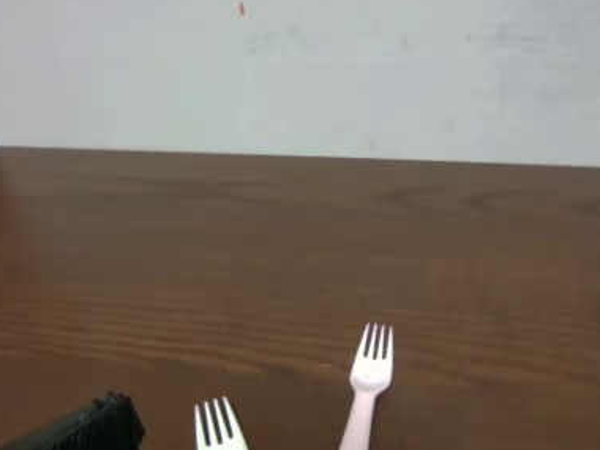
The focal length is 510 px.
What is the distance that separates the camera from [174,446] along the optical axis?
0.291 meters

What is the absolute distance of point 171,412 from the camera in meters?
0.312

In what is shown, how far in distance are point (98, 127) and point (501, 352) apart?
55.7cm

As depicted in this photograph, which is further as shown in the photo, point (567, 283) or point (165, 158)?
point (165, 158)

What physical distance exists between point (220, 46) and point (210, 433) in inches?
16.99

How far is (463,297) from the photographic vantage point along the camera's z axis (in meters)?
0.379

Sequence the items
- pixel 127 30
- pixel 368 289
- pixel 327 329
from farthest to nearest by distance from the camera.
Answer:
pixel 127 30
pixel 368 289
pixel 327 329

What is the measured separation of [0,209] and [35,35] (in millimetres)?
213

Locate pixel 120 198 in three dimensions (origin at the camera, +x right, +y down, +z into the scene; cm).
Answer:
(-18.4, -2.7, 56.7)

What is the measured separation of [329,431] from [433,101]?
0.393 meters

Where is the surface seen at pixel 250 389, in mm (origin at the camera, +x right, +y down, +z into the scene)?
(-30, 101, 321)

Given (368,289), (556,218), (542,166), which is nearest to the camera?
(368,289)

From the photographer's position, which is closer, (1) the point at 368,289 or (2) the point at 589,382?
(2) the point at 589,382

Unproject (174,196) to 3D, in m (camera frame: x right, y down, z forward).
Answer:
(-0.129, -0.029, 0.563)

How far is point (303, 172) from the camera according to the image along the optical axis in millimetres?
594

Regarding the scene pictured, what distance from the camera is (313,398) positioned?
0.309 m

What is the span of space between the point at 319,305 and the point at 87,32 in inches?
17.25

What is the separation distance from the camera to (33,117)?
69.1cm

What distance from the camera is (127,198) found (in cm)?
56.6

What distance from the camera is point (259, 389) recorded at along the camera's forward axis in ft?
1.050

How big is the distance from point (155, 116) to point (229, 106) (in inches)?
3.78

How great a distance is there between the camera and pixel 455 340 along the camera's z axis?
33.9cm

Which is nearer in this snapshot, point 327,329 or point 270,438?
point 270,438
